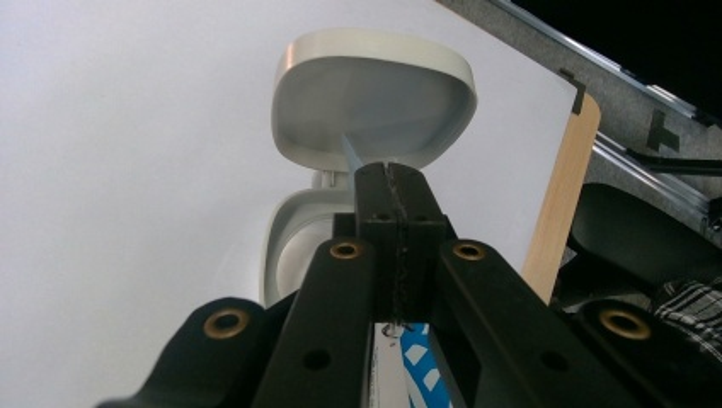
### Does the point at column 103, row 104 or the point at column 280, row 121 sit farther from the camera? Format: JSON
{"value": "point at column 103, row 104"}

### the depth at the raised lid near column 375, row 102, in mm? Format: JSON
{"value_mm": 141}

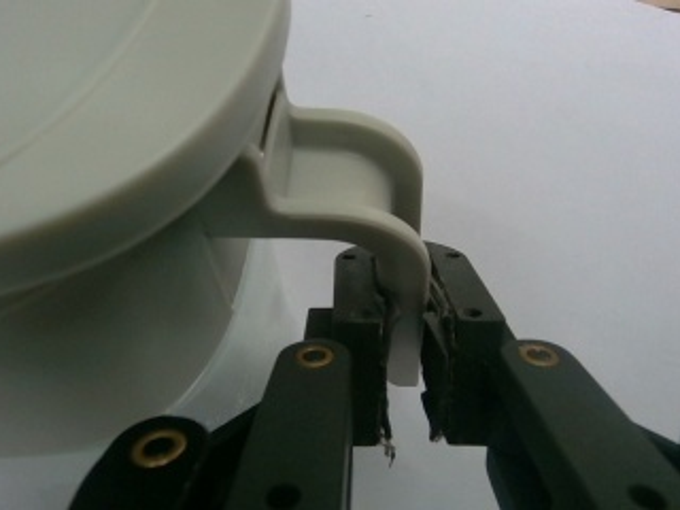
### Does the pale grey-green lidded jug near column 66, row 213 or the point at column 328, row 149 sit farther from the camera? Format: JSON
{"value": "point at column 328, row 149"}

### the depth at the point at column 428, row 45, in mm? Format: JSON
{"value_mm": 264}

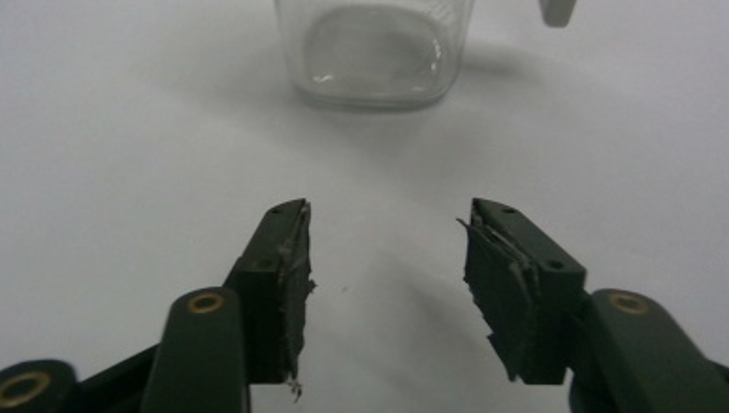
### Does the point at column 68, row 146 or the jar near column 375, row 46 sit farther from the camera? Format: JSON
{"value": "jar near column 375, row 46"}

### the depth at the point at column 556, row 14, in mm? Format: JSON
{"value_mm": 158}

